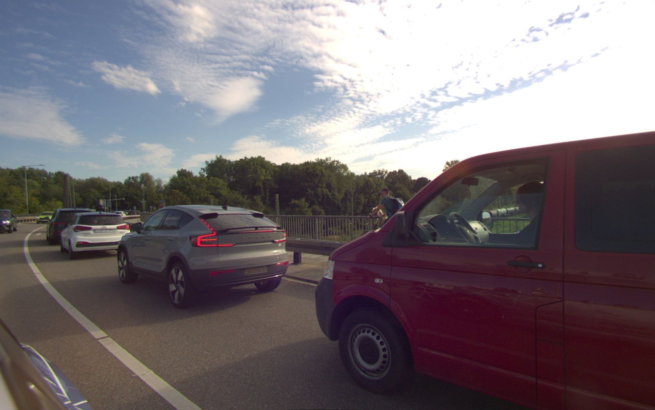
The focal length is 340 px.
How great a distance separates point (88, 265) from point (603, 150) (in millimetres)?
11449

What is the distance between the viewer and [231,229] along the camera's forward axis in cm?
515

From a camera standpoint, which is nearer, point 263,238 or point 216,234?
point 216,234

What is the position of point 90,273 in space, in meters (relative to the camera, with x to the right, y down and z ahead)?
(-5.73, 1.68, 8.40)

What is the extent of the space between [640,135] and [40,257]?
15231mm

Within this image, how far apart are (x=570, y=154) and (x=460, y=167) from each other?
652 millimetres

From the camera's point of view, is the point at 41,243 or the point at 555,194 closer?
the point at 555,194

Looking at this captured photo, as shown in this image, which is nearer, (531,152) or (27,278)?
(531,152)

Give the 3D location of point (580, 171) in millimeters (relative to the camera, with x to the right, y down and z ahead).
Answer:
(1504, -183, 1987)

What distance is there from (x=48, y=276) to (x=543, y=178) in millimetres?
9903

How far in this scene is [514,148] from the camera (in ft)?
7.44

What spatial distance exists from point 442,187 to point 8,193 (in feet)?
228

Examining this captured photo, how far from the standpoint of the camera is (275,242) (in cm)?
571

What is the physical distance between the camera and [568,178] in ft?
6.68

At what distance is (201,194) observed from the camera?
79.9 metres

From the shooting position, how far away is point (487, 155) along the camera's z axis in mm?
2340

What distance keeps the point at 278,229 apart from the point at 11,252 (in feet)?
44.3

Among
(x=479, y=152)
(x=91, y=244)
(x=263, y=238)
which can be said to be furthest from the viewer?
(x=91, y=244)

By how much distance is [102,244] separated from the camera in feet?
35.9

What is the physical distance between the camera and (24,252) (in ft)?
42.7

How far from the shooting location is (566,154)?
2093 millimetres

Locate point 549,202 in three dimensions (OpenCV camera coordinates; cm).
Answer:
(135, -1, 203)

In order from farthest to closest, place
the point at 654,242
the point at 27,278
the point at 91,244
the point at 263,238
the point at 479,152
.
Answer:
the point at 91,244
the point at 27,278
the point at 263,238
the point at 479,152
the point at 654,242
